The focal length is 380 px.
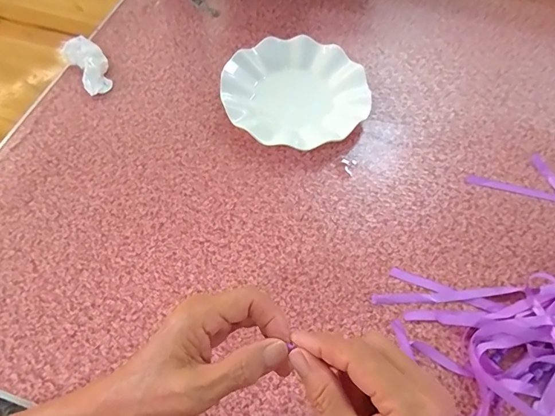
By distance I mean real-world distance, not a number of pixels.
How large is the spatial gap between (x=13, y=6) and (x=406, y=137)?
65.8 centimetres

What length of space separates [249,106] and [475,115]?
29.5 centimetres

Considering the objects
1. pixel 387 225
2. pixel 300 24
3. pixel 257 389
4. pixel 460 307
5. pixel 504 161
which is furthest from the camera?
pixel 300 24

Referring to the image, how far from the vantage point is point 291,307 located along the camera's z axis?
378mm

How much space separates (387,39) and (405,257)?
1.112ft

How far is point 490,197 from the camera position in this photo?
443 millimetres

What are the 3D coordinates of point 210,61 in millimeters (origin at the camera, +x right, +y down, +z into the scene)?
(-92, -202, 530)

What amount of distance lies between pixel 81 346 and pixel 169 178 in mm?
193

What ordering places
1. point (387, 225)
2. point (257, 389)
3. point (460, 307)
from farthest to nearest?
point (387, 225) → point (460, 307) → point (257, 389)

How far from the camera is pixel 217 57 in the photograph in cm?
53.4

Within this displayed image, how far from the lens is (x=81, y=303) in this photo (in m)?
0.373

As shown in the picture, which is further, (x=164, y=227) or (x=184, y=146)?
(x=184, y=146)

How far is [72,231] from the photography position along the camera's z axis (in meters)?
0.409

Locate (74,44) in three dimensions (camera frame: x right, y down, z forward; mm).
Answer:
(-269, -216, 508)

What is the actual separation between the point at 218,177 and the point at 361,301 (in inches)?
8.23

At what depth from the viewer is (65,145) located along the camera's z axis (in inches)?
17.93

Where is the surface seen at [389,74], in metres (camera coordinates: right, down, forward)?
(0.156, -0.186, 0.534)

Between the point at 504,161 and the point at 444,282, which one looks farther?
the point at 504,161

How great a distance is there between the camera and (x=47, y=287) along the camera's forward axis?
38.0 cm

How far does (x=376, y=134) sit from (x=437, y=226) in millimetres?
135

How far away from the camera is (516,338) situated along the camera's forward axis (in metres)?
0.356

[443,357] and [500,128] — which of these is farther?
[500,128]

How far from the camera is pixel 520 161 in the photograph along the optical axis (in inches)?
18.39
